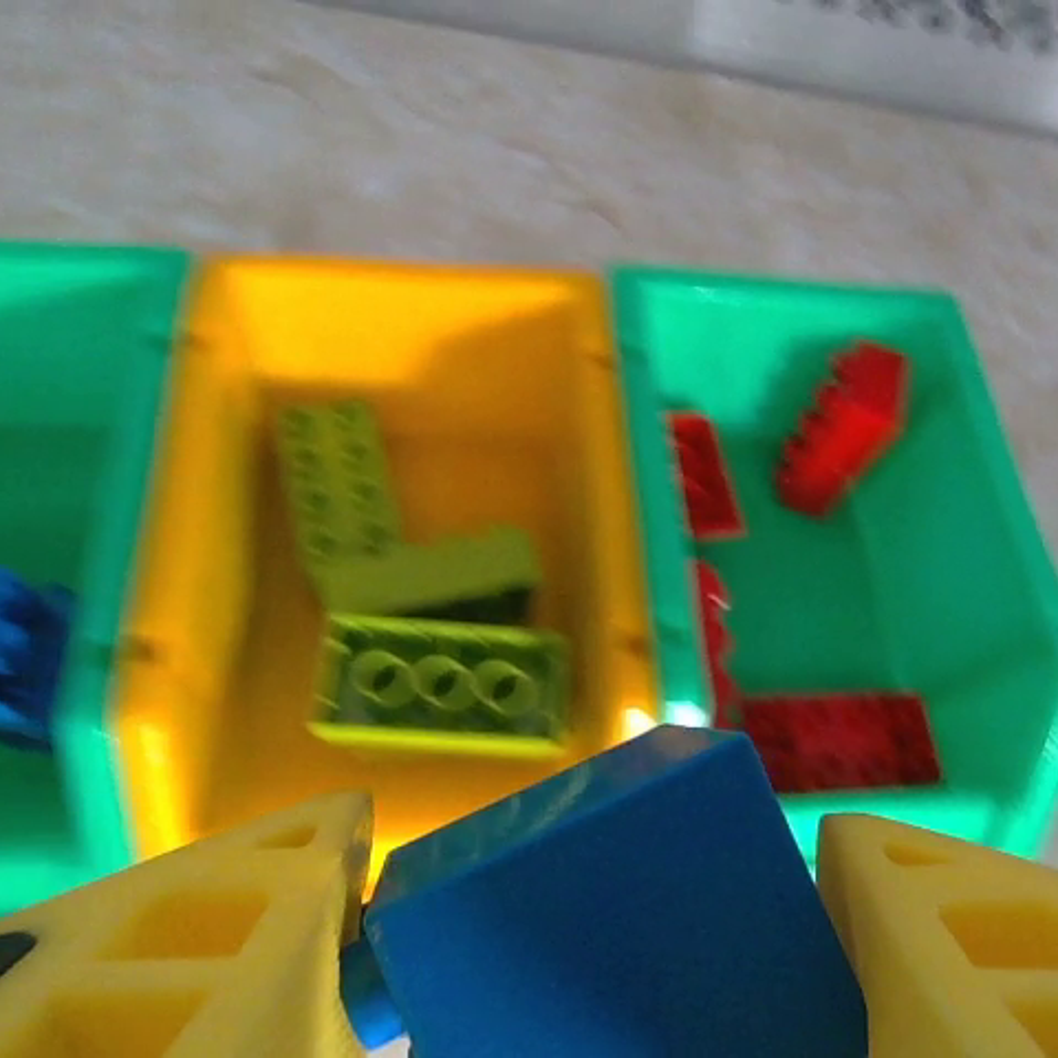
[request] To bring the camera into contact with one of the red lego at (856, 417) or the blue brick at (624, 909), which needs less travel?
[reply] the blue brick
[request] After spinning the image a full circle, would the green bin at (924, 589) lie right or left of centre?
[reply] right
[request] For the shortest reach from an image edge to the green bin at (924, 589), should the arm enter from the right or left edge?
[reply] right
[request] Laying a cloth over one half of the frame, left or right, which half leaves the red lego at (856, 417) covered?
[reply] right
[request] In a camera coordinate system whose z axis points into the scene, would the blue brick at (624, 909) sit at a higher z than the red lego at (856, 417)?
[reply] no
